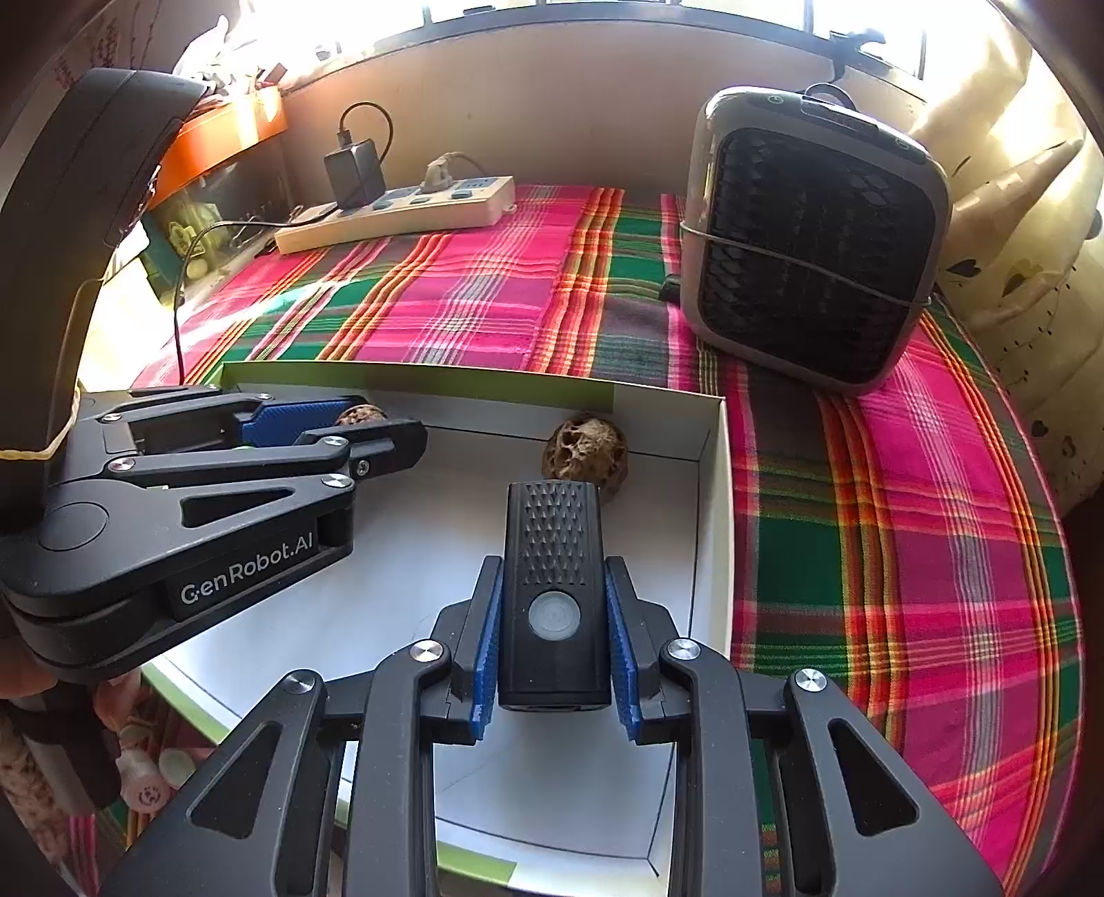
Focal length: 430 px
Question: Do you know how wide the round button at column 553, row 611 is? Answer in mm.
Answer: Just about 13 mm.

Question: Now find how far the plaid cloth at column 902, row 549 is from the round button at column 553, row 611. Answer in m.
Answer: approx 0.148 m

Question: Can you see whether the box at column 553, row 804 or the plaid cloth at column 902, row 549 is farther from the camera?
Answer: Probably the plaid cloth.

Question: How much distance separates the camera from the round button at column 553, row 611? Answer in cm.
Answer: Depth: 10.3 cm.

